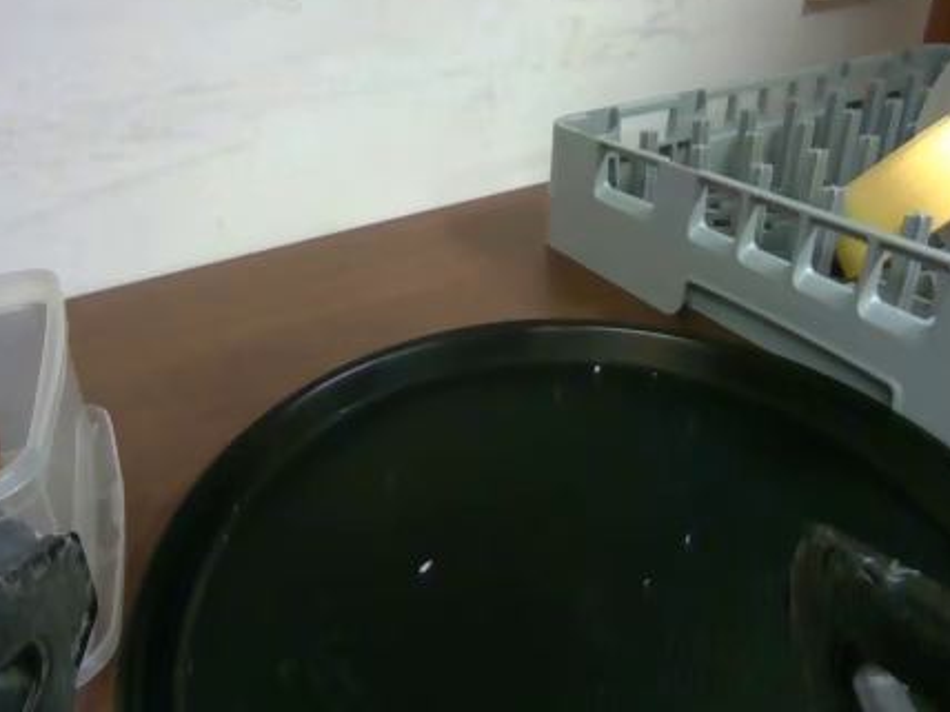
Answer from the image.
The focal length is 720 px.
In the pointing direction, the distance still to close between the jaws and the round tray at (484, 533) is 17.9 centimeters.
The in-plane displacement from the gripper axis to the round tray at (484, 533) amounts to 1.8 centimeters right and 16.1 centimeters down.
